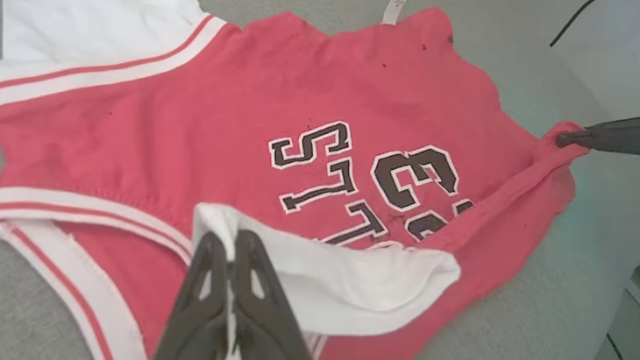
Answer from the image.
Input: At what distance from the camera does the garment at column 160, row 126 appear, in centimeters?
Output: 23.7 centimeters.
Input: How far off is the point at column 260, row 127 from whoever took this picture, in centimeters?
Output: 27.7 centimeters.
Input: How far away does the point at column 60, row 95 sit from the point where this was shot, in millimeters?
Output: 214 millimeters.
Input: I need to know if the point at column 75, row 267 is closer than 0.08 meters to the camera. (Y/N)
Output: N.
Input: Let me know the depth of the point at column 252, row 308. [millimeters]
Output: 79 millimeters.
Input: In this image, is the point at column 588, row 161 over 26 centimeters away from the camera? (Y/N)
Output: Y.
